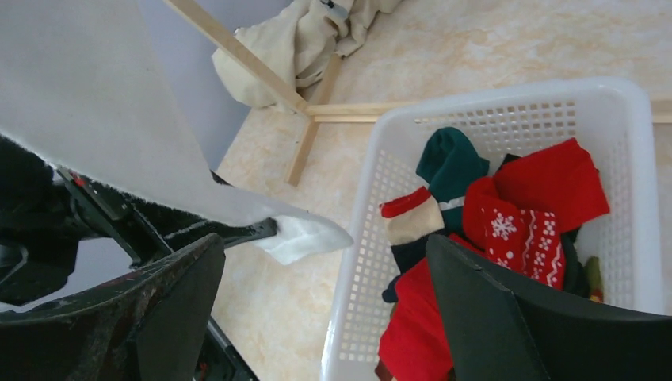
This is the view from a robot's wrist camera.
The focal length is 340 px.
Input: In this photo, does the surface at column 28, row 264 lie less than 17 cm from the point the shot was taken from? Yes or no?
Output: No.
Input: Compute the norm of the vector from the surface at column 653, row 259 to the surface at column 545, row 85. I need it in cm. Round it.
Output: 18 cm.
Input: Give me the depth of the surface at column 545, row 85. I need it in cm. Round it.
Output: 33 cm.
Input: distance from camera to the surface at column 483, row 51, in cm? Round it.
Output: 51 cm.
